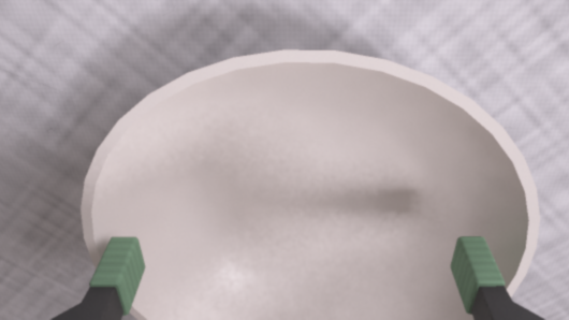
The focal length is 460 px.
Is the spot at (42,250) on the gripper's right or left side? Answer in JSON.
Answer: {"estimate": "left"}
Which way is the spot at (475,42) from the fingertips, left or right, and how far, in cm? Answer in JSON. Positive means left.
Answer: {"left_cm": -5.2}
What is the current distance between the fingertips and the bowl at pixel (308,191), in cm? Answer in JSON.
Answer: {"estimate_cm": 2.6}
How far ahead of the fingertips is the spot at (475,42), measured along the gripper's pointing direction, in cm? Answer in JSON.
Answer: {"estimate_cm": 2.7}
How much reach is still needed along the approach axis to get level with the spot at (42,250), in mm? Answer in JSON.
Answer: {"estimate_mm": 33}
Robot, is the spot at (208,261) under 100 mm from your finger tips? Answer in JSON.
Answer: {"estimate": true}
